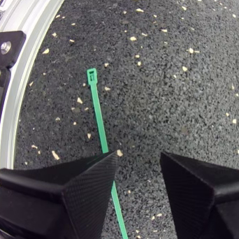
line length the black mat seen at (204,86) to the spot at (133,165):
0.10 m
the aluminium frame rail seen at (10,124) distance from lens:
0.14 m
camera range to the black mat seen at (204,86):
0.13 m
